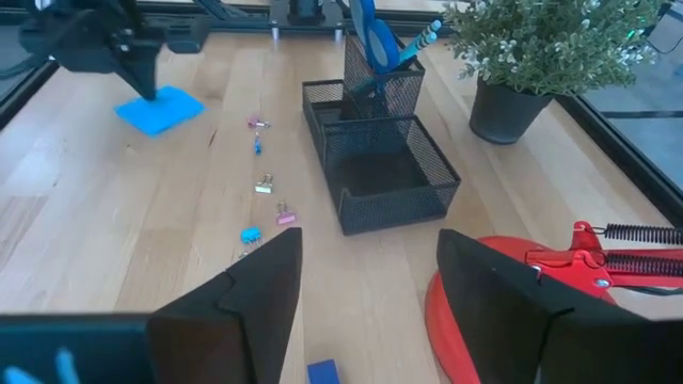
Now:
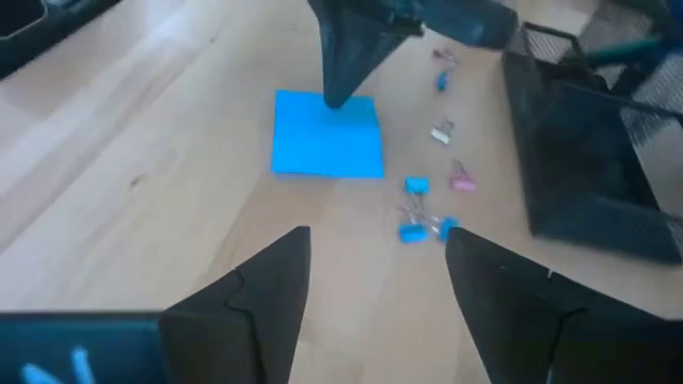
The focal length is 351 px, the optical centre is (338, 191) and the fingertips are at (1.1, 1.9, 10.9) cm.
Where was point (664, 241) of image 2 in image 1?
[434, 204]
